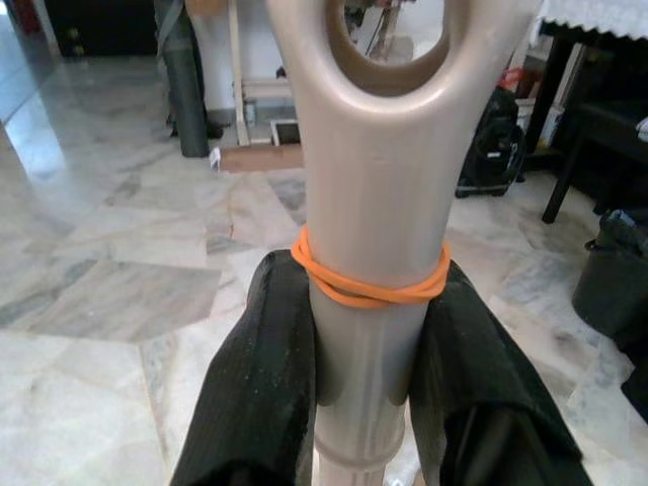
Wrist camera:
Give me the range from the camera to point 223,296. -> That's 117.5 cm.
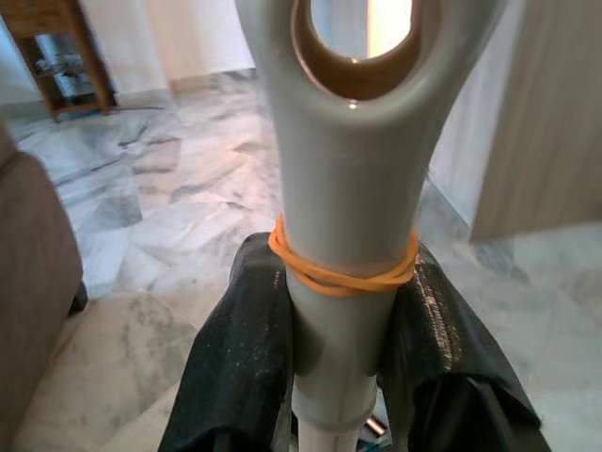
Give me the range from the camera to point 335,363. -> That's 7.5 cm.
